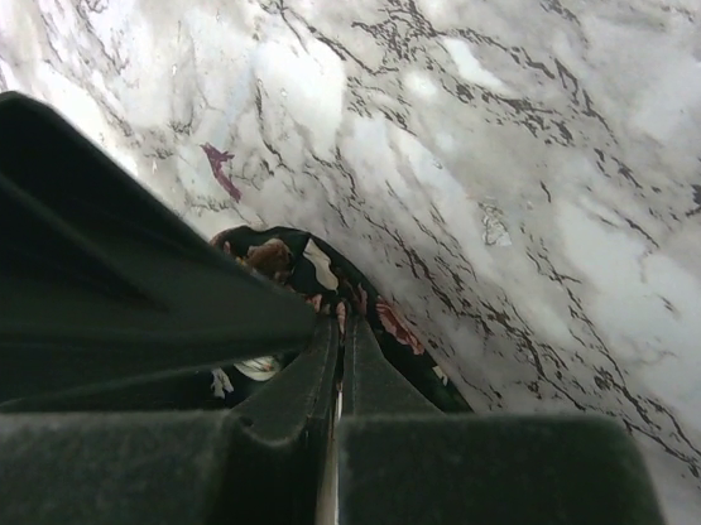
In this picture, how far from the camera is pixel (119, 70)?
Approx. 22 centimeters.
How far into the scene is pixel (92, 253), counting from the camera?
Approx. 9 centimeters.
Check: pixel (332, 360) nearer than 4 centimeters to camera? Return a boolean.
False
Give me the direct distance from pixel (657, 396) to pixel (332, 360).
Approx. 7 centimeters.
